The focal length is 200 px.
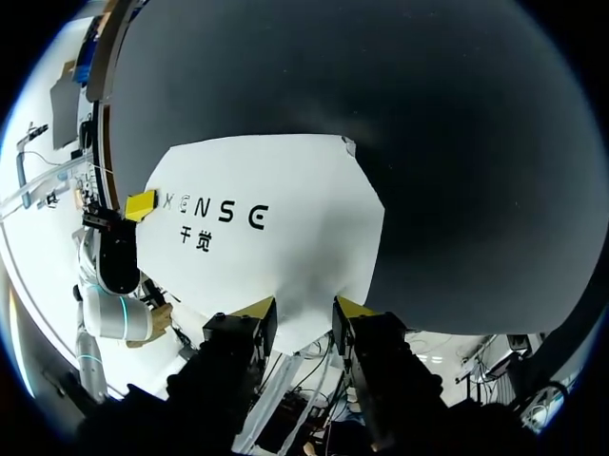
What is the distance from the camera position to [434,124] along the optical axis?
11.6 centimetres

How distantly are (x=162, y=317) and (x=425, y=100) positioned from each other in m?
2.52

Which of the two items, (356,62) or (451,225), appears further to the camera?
(451,225)

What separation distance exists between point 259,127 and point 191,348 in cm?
520.8

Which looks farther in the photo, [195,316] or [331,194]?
[195,316]

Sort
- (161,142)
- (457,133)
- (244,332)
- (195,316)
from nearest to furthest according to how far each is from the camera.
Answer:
(244,332) < (457,133) < (161,142) < (195,316)

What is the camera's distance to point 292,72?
0.14 meters

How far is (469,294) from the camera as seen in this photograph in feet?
0.49

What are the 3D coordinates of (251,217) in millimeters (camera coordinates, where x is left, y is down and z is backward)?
(37, -8, -131)

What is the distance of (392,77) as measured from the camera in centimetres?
11.2

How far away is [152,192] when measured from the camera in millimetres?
150

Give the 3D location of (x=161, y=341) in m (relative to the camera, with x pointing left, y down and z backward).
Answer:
(3.087, 2.405, -2.895)

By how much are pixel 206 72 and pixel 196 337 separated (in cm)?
417.0

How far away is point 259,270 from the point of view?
11.9cm

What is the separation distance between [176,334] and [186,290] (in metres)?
5.05

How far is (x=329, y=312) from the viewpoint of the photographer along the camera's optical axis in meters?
0.11

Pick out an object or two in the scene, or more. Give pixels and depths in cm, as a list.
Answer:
- white lid [266, 218]: 12.0 cm

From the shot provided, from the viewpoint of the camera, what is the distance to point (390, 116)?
12.7 cm
